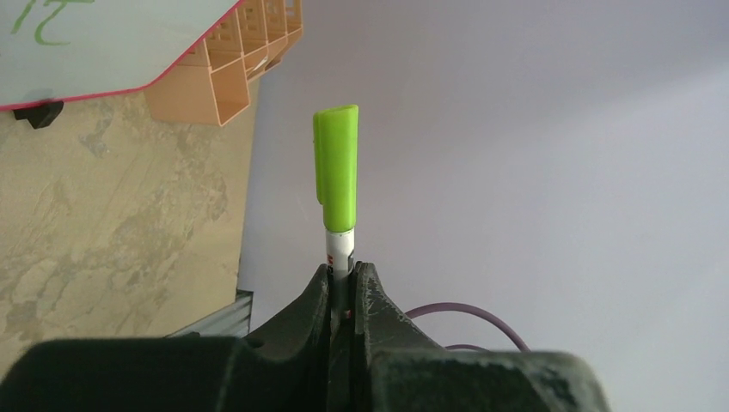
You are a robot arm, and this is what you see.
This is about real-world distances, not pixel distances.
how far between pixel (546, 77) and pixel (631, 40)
0.163 m.

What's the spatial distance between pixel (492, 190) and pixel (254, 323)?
0.557 m.

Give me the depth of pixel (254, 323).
0.776 m.

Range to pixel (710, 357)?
0.654 m.

